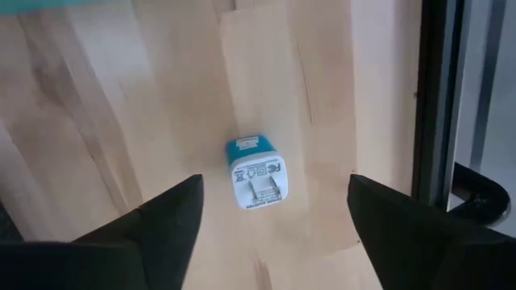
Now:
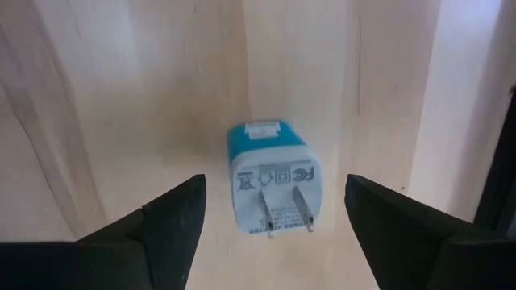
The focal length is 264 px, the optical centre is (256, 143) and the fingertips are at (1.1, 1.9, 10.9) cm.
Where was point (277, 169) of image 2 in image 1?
[257, 166]
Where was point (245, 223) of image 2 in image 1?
[243, 202]
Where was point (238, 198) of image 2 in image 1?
[236, 187]
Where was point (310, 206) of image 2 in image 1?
[280, 188]
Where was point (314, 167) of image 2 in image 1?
[280, 163]
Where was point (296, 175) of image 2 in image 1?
[269, 169]
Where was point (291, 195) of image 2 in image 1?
[268, 182]
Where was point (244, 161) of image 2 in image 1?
[238, 164]
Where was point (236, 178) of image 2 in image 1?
[234, 175]
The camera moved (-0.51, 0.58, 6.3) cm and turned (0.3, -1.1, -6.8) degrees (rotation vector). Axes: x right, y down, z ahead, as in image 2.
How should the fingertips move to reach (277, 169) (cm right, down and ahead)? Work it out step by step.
Same point in image 1: (257, 166)
Lens distortion: small, but the point shifts too little to triangulate reliably
Depth by eye ~ 9.3 cm
Right of the camera = (x - centre x) * depth / focal length = (277 - 256) * 9.3 / 264 = 0.7 cm
Down from the camera = (y - centre y) * depth / focal length = (169 - 143) * 9.3 / 264 = 0.9 cm
From the fingertips = (right, down, depth) - fingertips = (0.7, 0.9, 9.3) - (1.1, 1.9, 10.9) = (-0.4, -1.0, -1.6) cm
Between the fingers? maybe
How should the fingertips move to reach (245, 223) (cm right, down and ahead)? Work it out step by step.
Same point in image 1: (243, 202)
Lens distortion: small
Corrected for the turn = (243, 202) rotated by (-0.3, 1.1, 6.8) degrees = (241, 202)
Shift in y = 202 - 223 = -21 px
Pixels from centre = 202 - 143 = 59 px
Depth = (focal length * move down - pixels from centre * move ahead) / shift = (264 * 0.58 - 59 * 6.3) / (-21) = (153.12 - 371.7) / (-21) = -218.58 / (-21) = 10.4 cm
Right of the camera = (x - centre x) * depth / focal length = (245 - 256) * 10.4 / 264 = -0.4 cm
Down from the camera = (y - centre y) * depth / focal length = (223 - 143) * 10.4 / 264 = 3.2 cm
From the fingertips = (right, down, depth) - fingertips = (-0.4, 3.2, 10.4) - (1.1, 1.9, 10.9) = (-1.5, 1.3, -0.5) cm
Between the fingers? maybe
